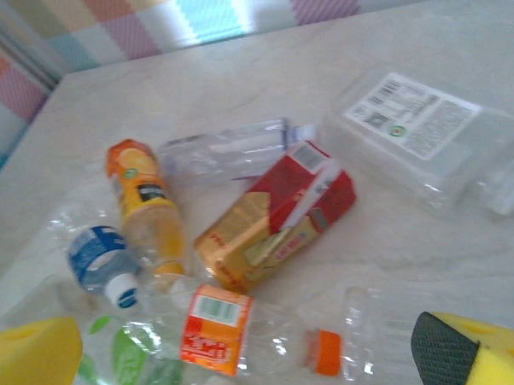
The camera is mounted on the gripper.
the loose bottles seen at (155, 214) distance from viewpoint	34.1 centimeters
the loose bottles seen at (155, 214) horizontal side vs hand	Left
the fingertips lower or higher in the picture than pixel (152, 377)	Higher
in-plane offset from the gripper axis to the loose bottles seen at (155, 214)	Left 8.9 centimeters, then down 8.6 centimeters
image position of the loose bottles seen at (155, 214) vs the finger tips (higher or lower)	Higher
